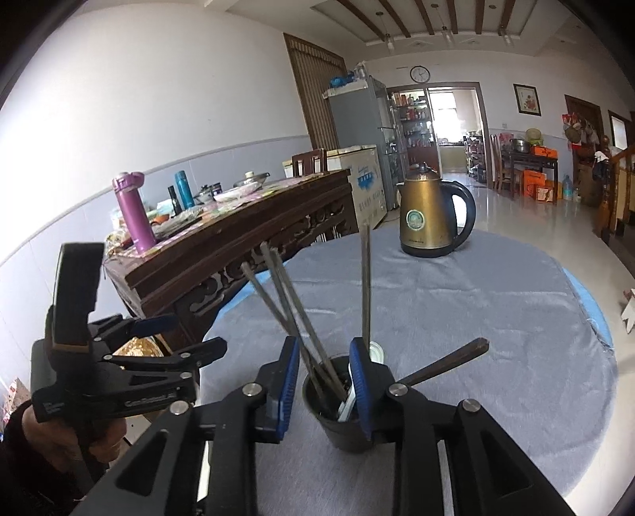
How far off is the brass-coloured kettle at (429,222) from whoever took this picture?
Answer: Roughly 54.4 centimetres
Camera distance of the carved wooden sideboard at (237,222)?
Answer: Roughly 60.7 centimetres
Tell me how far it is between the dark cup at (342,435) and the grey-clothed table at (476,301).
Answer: Roughly 35.9 centimetres
